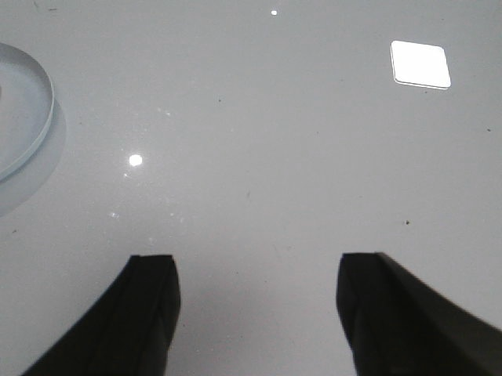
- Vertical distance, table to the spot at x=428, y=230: 0 millimetres
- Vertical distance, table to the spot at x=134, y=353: 238 millimetres
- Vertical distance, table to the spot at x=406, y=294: 236 millimetres
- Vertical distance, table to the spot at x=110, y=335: 235 millimetres
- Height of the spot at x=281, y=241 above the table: 0 millimetres
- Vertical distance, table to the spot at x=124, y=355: 239 millimetres
